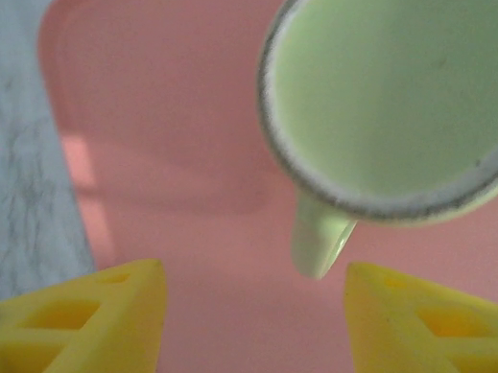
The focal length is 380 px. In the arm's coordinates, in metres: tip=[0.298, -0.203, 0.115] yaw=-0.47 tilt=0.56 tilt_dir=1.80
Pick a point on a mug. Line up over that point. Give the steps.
Mug: at (408, 74)
Where the gripper would land: (331, 207)
Error right in the image ≈ 0.034 m
Error up in the image ≈ 0.050 m
Image right, in the arm's axes = (cos(yaw), sin(yaw)) = (cos(-0.47), sin(-0.47)) = (0.892, -0.453)
Image up, in the arm's axes = (-sin(yaw), cos(yaw)) = (0.453, 0.892)
Move = error right × image right + error up × image up = 0.034 × (0.892, -0.453) + 0.050 × (0.453, 0.892) = (0.053, 0.029) m
Goal = tip + move = (0.298, -0.203) + (0.053, 0.029) = (0.351, -0.174) m
Length of the move = √(0.053² + 0.029²) = 0.060 m
Lined up before moving (within 0.02 m)? 0.060 ≥ 0.02, so no
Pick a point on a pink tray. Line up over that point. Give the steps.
Pink tray: at (150, 45)
Where the gripper would land: (331, 207)
Error right in the image ≈ -0.105 m
Error up in the image ≈ 0.085 m
Image right, in the arm's axes = (cos(yaw), sin(yaw)) = (cos(-0.47), sin(-0.47)) = (0.892, -0.453)
Image up, in the arm's axes = (-sin(yaw), cos(yaw)) = (0.453, 0.892)
Move = error right × image right + error up × image up = -0.105 × (0.892, -0.453) + 0.085 × (0.453, 0.892) = (-0.055, 0.123) m
Goal = tip + move = (0.298, -0.203) + (-0.055, 0.123) = (0.243, -0.080) m
Length of the move = √((-0.055)² + 0.123²) = 0.135 m
Lined up before moving (within 0.02 m)? 0.135 ≥ 0.02, so no
